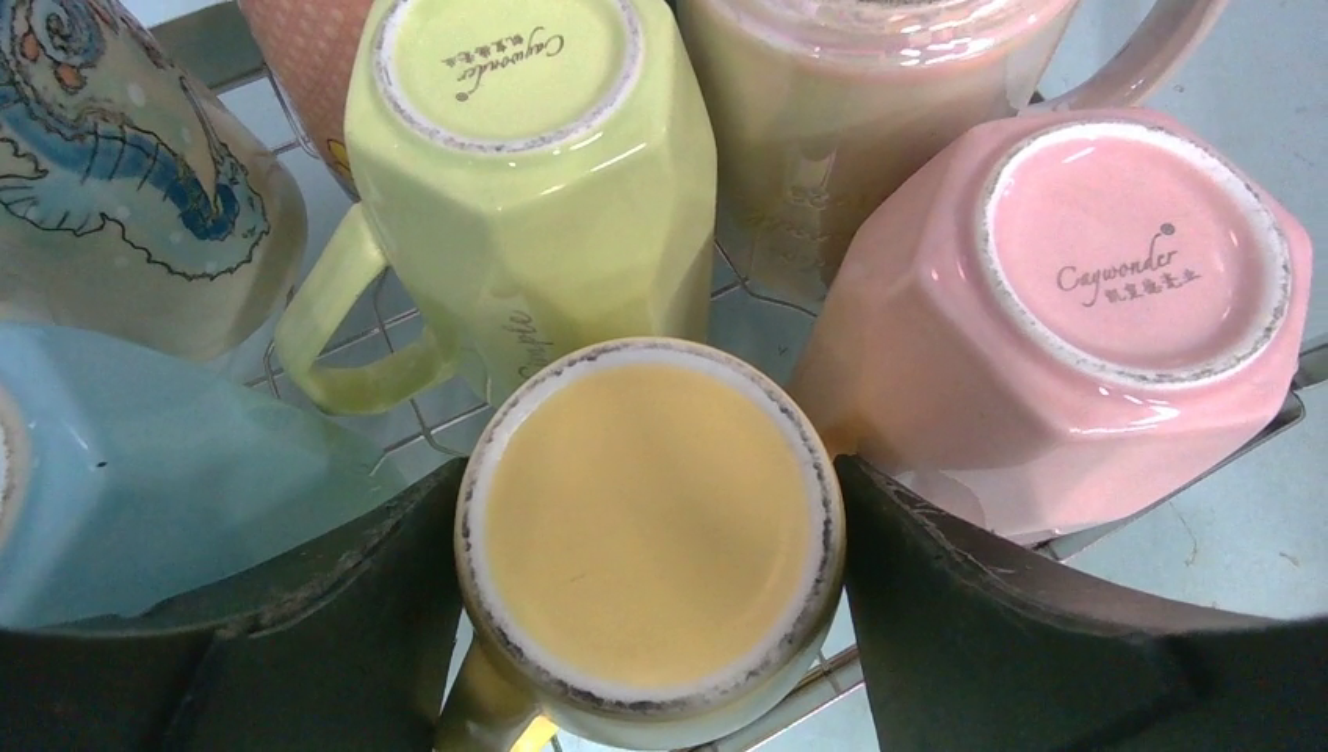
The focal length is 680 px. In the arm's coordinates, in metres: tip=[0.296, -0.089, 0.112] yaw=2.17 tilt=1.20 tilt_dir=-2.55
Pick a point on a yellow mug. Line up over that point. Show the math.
Yellow mug: at (652, 505)
Where the gripper would land: (660, 458)
Error right in the image ≈ -0.001 m
Error up in the image ≈ -0.016 m
Image right, in the arm's axes = (cos(yaw), sin(yaw)) = (cos(2.17), sin(2.17)) = (-0.564, 0.826)
Image up, in the arm's axes = (-sin(yaw), cos(yaw)) = (-0.826, -0.564)
Move = error right · image right + error up · image up = -0.001 · (-0.564, 0.826) + (-0.016) · (-0.826, -0.564) = (0.014, 0.008) m
Target = tip + move = (0.296, -0.089) + (0.014, 0.008) = (0.310, -0.081) m
Length of the move = √(0.014² + 0.008²) = 0.016 m
Already lined up (within 0.02 m)? 0.016 < 0.02, so yes
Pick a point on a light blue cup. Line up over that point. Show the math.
Light blue cup: at (177, 477)
Where the gripper would land: (660, 458)
Error right in the image ≈ -0.079 m
Error up in the image ≈ -0.010 m
Image right, in the arm's axes = (cos(yaw), sin(yaw)) = (cos(2.17), sin(2.17)) = (-0.564, 0.826)
Image up, in the arm's axes = (-sin(yaw), cos(yaw)) = (-0.826, -0.564)
Move = error right · image right + error up · image up = -0.079 · (-0.564, 0.826) + (-0.010) · (-0.826, -0.564) = (0.053, -0.060) m
Target = tip + move = (0.296, -0.089) + (0.053, -0.060) = (0.349, -0.149) m
Length of the move = √(0.053² + (-0.060)²) = 0.080 m
Already lined up (within 0.02 m)? 0.080 ≥ 0.02, so no
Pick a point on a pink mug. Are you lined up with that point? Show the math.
Pink mug: at (1048, 361)
Where the gripper would land: (660, 458)
Error right in the image ≈ 0.056 m
Error up in the image ≈ 0.002 m
Image right, in the arm's axes = (cos(yaw), sin(yaw)) = (cos(2.17), sin(2.17)) = (-0.564, 0.826)
Image up, in the arm's axes = (-sin(yaw), cos(yaw)) = (-0.826, -0.564)
Move = error right · image right + error up · image up = 0.056 · (-0.564, 0.826) + 0.002 · (-0.826, -0.564) = (-0.033, 0.045) m
Target = tip + move = (0.296, -0.089) + (-0.033, 0.045) = (0.263, -0.044) m
Length of the move = √((-0.033)² + 0.045²) = 0.056 m
Lined up (within 0.02 m)? 0.056 ≥ 0.02, so no
